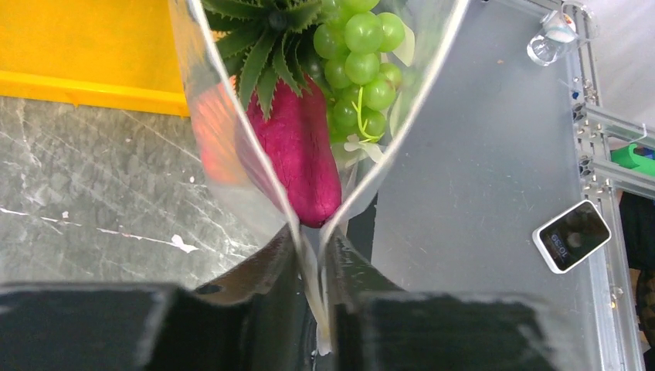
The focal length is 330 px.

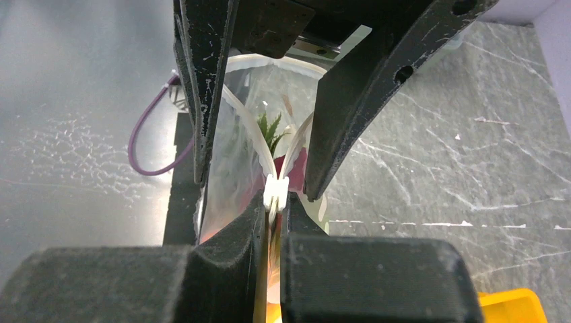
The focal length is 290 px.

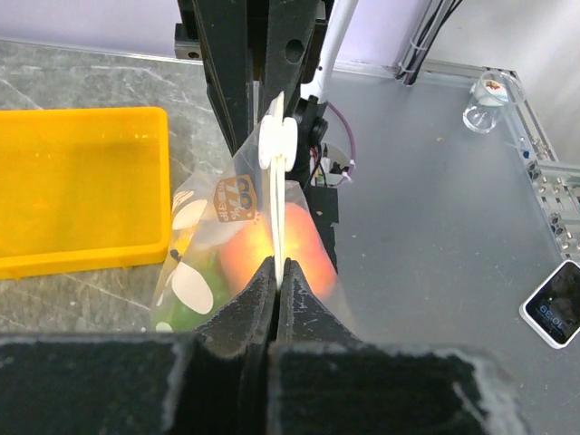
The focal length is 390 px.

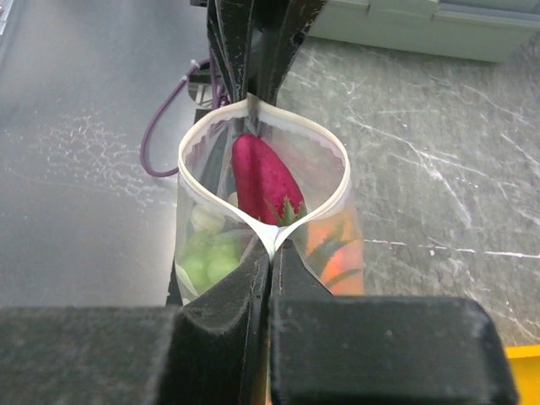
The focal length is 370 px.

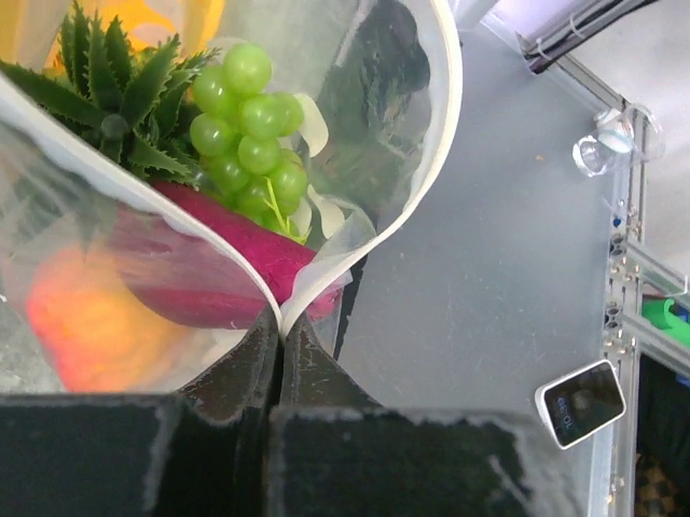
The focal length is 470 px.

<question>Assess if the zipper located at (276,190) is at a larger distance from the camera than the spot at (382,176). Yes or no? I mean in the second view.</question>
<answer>No</answer>
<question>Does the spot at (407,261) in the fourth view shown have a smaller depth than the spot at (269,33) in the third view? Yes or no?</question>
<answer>No</answer>
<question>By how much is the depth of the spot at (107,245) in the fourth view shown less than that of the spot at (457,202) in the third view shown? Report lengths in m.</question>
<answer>0.108 metres</answer>
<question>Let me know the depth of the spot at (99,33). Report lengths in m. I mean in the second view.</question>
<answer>0.578 metres</answer>
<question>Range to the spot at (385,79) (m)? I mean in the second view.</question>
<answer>0.126 metres</answer>
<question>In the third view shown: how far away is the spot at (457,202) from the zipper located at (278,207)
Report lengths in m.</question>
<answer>0.615 metres</answer>
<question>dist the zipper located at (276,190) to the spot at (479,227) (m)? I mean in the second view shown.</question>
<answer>0.561 metres</answer>
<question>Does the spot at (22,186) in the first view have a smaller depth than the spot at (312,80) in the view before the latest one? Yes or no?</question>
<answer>Yes</answer>
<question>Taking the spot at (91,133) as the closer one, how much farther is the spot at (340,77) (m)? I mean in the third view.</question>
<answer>0.195 metres</answer>
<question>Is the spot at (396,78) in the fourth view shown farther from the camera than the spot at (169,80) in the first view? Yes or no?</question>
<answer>Yes</answer>
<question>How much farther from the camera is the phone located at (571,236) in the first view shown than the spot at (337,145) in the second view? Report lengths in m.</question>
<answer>0.403 metres</answer>
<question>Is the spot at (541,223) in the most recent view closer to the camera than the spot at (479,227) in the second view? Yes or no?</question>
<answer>No</answer>
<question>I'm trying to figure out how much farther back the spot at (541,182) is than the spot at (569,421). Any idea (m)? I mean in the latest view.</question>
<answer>0.105 metres</answer>
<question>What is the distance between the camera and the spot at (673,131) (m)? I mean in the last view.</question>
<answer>1.110 metres</answer>
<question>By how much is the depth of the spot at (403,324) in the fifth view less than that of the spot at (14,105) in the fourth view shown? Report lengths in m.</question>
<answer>0.117 metres</answer>
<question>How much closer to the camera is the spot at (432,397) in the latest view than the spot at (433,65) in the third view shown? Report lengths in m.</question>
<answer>0.343 metres</answer>
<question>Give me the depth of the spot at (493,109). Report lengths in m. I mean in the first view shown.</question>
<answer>0.602 metres</answer>
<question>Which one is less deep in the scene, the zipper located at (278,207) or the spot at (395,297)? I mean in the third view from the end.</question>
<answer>The zipper located at (278,207)</answer>
